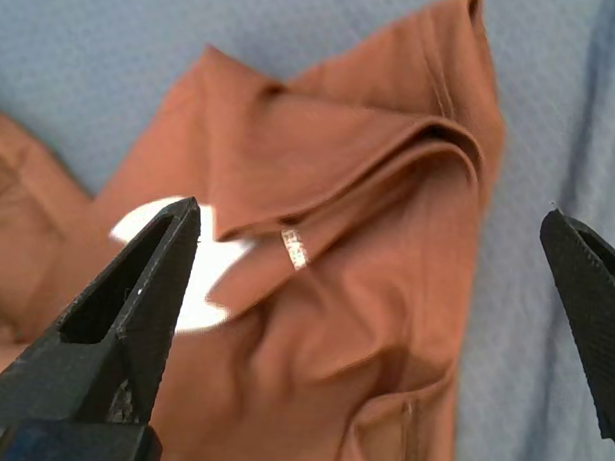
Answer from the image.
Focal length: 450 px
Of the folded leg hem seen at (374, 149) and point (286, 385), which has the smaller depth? That's the folded leg hem seen at (374, 149).
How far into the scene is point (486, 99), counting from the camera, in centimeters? Depth: 17.5 cm.
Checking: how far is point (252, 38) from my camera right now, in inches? Roughly 8.9 in from the viewpoint.
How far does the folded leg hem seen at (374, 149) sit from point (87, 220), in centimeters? Around 14.6 cm, point to point.
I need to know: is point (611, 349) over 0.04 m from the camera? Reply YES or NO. YES
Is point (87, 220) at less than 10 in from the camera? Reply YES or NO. YES
